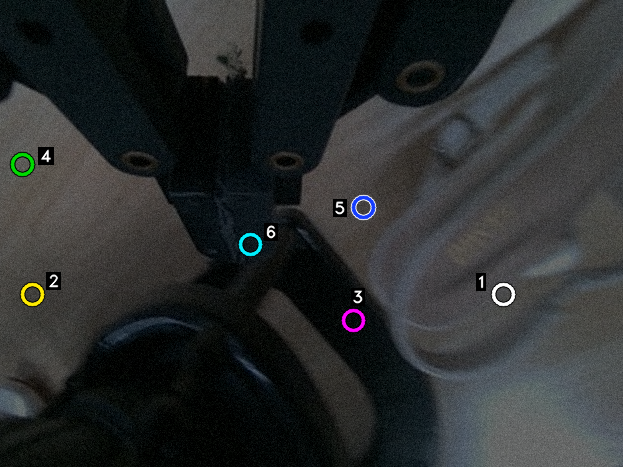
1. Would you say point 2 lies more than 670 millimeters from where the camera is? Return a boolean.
False
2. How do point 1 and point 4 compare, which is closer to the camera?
Point 1
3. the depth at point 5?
231 millimeters
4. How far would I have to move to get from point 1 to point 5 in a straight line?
89 millimeters
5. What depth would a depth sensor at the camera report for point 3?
247 millimeters
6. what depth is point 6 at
111 millimeters
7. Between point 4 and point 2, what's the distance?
112 millimeters
